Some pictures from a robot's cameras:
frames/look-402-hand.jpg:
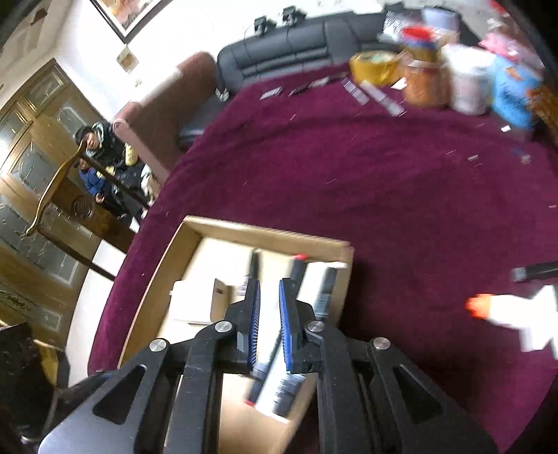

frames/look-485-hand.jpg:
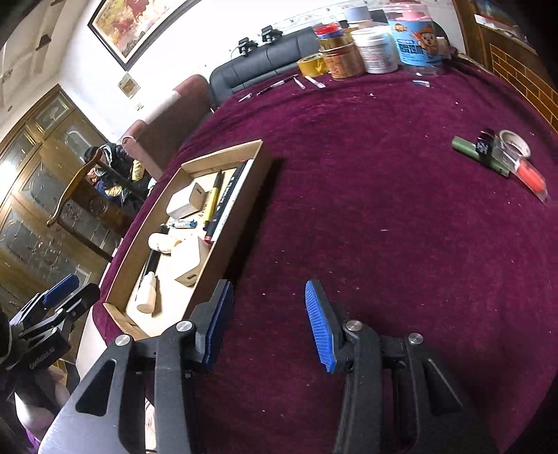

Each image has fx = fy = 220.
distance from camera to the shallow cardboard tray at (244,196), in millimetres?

around 248 millimeters

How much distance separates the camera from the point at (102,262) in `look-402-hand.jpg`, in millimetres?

around 1936 millimeters

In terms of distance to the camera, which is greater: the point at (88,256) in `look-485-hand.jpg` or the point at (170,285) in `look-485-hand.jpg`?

the point at (88,256) in `look-485-hand.jpg`

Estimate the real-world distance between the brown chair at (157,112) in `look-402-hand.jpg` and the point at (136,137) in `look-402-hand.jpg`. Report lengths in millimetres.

around 207 millimeters

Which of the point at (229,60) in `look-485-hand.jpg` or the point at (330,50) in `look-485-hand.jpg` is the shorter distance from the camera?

the point at (330,50) in `look-485-hand.jpg`

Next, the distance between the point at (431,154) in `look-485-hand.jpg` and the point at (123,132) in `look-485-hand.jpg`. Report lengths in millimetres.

around 3363 millimeters

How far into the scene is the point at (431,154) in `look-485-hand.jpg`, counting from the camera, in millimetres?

around 179 millimeters

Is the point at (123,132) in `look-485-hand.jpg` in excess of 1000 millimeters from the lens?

yes

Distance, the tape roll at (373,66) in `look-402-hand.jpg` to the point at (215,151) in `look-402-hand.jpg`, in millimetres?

around 367 millimeters

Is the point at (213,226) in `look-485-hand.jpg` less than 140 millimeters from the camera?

no

